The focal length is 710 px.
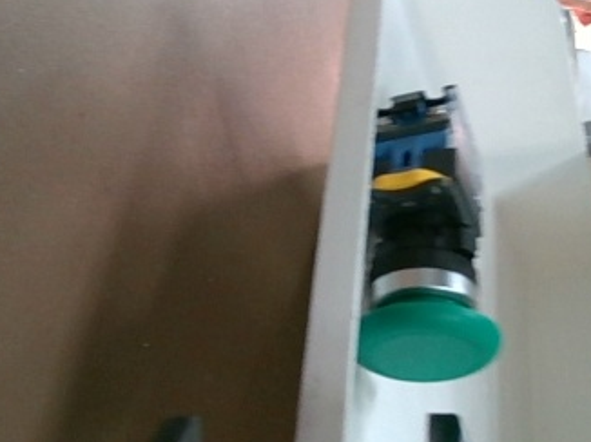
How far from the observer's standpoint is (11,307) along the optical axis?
0.186 metres

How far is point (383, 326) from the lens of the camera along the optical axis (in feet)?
0.602

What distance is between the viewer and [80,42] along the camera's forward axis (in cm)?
21.5

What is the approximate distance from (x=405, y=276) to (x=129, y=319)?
0.094 m

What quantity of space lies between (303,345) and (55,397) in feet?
0.560

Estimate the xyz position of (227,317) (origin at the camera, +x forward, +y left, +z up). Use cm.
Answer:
(28.6, 2.6, -3.8)

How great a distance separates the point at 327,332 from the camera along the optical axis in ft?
0.556

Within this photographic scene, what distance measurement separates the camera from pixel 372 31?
209 mm

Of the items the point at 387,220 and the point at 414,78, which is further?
the point at 414,78

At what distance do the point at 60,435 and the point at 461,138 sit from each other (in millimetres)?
138

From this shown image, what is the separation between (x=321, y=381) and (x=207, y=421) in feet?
0.383

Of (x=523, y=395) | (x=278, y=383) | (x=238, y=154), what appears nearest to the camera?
(x=238, y=154)

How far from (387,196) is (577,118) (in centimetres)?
20.6

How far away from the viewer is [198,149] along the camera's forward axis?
0.272 metres

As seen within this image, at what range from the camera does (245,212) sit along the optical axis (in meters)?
0.305

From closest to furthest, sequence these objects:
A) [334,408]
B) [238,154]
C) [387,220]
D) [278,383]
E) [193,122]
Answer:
[334,408] < [387,220] < [193,122] < [238,154] < [278,383]

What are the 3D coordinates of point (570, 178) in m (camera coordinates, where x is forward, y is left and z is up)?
(0.366, -0.148, 0.023)

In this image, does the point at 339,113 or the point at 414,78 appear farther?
the point at 414,78

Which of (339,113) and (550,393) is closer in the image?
(339,113)

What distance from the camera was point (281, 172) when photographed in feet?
1.120

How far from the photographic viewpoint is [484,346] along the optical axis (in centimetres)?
18.2

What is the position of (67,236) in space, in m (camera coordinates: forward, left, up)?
(0.206, 0.064, -0.004)

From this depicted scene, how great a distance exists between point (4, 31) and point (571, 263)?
0.296m
